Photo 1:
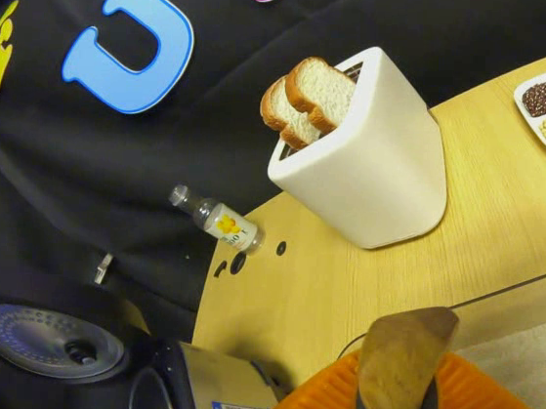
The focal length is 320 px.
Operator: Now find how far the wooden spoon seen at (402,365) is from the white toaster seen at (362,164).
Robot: 18.6 cm.
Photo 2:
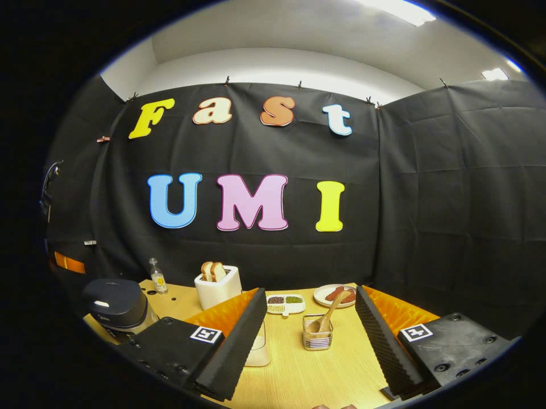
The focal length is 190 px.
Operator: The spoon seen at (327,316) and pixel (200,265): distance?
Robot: 69.2 cm.
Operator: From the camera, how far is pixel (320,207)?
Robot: 97.9 cm.
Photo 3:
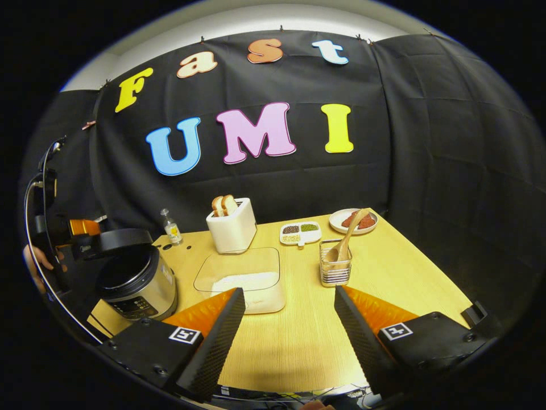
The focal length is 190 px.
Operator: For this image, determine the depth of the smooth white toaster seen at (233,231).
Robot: 61.1 cm.
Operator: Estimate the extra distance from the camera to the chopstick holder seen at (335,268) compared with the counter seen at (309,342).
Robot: 14.4 cm.
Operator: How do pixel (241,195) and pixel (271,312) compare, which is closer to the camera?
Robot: Pixel (271,312).
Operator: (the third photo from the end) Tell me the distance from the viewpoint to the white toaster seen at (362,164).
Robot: 24.3 cm.
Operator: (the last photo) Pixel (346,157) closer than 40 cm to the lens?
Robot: No.
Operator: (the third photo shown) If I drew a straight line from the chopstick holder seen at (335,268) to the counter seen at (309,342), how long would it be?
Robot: 21.4 cm.
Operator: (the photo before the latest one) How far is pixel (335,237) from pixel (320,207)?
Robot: 21.7 cm.
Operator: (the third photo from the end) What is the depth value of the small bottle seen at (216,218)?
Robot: 54.0 cm.
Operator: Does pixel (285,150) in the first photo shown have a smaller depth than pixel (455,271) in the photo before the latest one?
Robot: Yes.
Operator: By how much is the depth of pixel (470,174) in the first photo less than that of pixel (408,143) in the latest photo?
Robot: 49.2 cm.
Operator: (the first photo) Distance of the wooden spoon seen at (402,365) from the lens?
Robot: 9.1 cm.
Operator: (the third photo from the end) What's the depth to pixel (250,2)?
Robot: 41.7 cm.
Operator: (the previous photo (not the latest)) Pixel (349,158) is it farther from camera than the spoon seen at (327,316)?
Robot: Yes.
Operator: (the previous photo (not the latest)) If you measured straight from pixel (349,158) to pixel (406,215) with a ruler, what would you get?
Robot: 55.5 cm.
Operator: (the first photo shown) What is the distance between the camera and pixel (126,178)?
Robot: 74.2 cm.
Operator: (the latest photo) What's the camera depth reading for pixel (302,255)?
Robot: 56.9 cm.
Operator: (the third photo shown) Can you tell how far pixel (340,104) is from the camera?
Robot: 80.7 cm.
